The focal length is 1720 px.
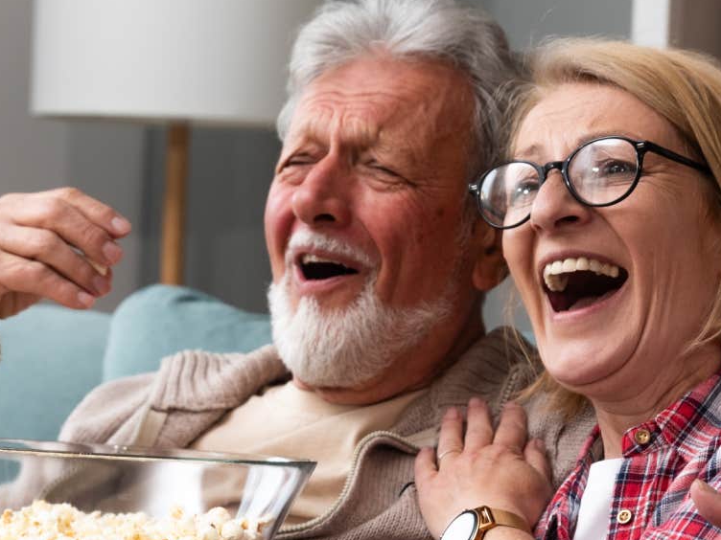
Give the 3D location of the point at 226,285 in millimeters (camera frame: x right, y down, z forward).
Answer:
(-281, 33, 3611)

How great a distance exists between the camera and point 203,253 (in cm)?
364

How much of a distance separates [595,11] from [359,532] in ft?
6.39

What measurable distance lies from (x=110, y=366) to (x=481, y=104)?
0.50 m

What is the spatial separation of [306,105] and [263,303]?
2.02 metres

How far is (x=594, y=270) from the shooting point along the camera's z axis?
1.26 m

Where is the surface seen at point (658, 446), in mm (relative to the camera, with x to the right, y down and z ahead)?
(207, 123, 1199)

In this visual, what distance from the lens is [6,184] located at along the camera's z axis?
3.44 m

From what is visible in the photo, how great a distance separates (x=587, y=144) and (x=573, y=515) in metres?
0.27

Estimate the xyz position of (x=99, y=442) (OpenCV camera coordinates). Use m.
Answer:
(-0.24, 0.16, 1.59)

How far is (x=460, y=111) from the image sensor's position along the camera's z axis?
1.55 metres

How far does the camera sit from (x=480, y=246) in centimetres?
157

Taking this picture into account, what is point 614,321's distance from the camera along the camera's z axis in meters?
1.24

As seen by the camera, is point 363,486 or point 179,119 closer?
point 363,486

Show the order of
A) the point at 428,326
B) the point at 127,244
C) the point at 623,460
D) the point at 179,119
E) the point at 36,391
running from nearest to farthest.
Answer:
the point at 623,460 → the point at 428,326 → the point at 36,391 → the point at 179,119 → the point at 127,244

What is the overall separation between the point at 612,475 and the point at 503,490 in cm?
10

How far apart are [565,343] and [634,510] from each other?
0.14 m

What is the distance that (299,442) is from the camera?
1.53 meters

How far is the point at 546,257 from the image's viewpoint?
50.1 inches

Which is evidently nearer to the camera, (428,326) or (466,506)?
(466,506)

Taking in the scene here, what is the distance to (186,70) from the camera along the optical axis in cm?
272

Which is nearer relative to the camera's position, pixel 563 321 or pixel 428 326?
pixel 563 321

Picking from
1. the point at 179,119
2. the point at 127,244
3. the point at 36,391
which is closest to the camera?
the point at 36,391
